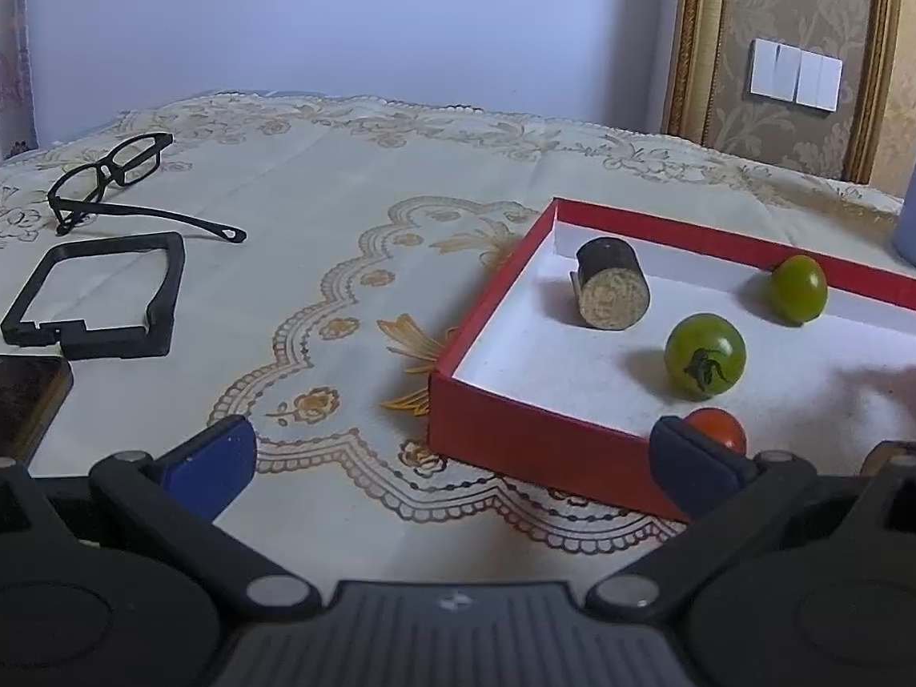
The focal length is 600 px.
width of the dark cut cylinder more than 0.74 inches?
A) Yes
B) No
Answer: A
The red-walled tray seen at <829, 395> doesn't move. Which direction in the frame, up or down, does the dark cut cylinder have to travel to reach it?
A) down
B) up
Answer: A
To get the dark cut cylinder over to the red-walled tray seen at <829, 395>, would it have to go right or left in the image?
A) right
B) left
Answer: A
